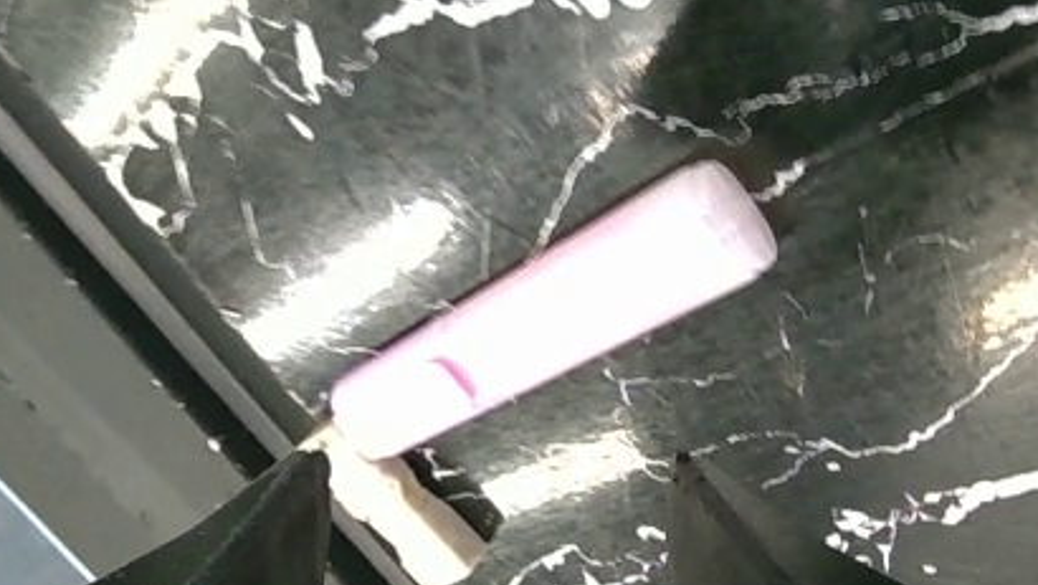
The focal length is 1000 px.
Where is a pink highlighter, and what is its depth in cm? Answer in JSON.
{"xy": [682, 244], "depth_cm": 17.6}
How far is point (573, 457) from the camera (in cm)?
23.8
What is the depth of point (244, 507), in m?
0.119
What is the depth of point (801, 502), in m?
0.215
